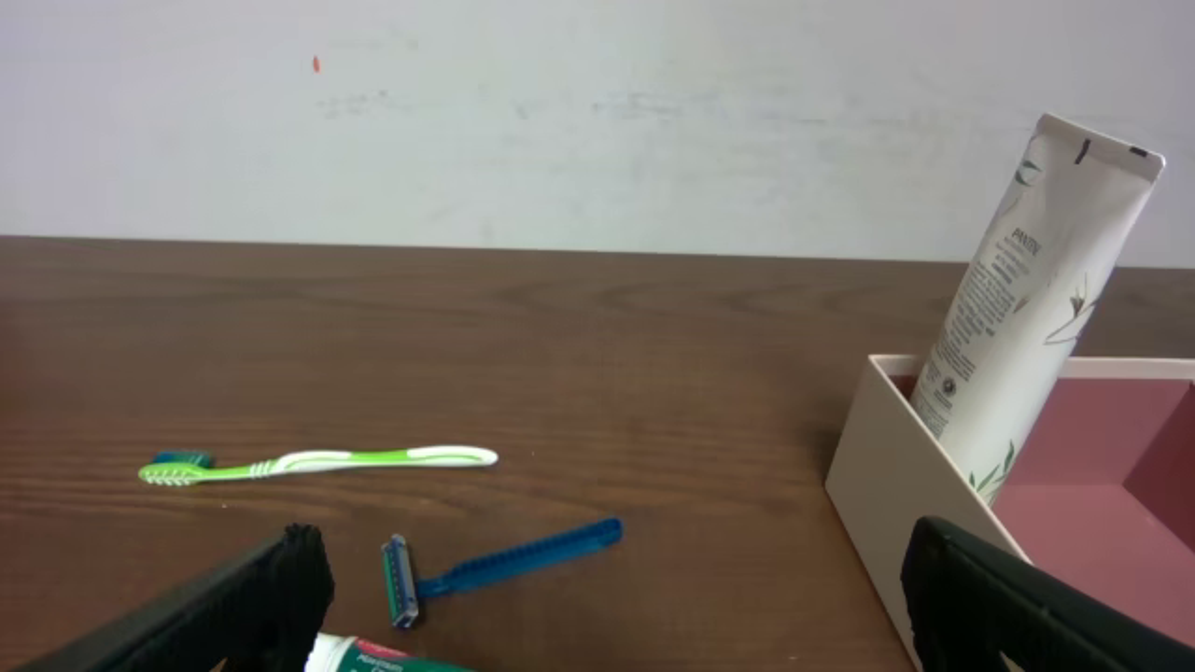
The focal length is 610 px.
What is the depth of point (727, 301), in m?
0.547
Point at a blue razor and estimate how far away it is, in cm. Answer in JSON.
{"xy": [478, 572], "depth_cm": 28.8}
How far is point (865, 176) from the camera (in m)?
0.602
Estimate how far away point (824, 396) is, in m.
0.431
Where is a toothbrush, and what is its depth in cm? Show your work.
Pixel: (180, 467)
Endpoints: (140, 469), (495, 461)
Size in pixels = √((495 - 140)² + (469 - 461)²) = 355 px
Actual size ≈ 19.3 cm
Distance from the camera = focal length × actual size / size in pixels = 610 × 19.3 / 355 = 33.2 cm
